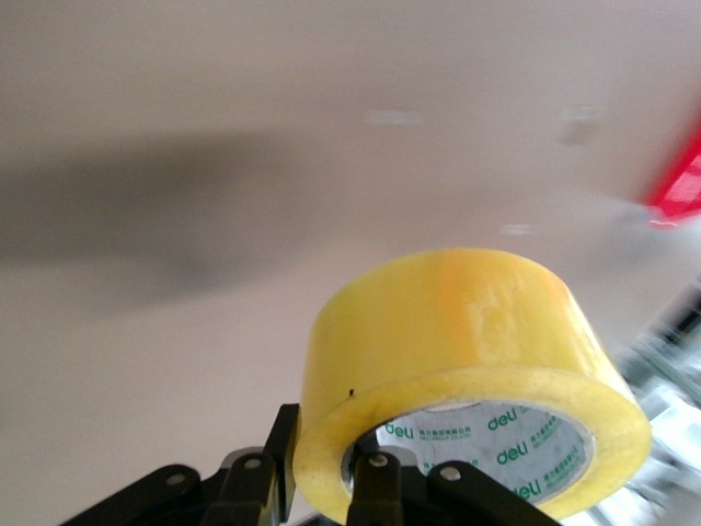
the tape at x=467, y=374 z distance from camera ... 4.0 inches.
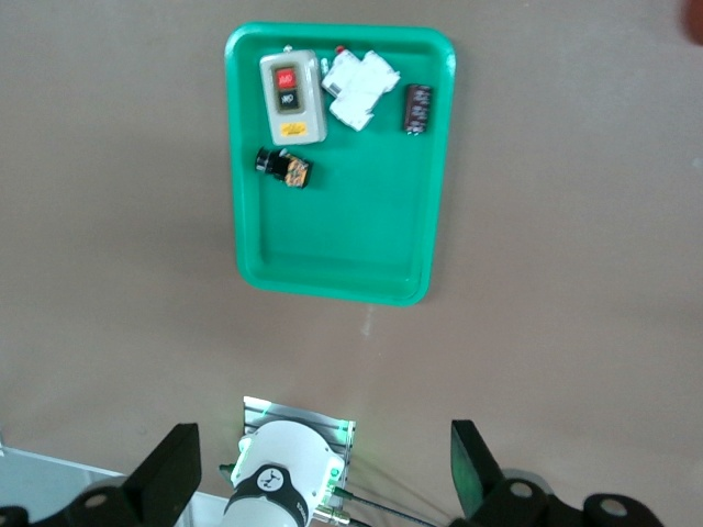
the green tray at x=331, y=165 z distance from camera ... 21.5 inches.
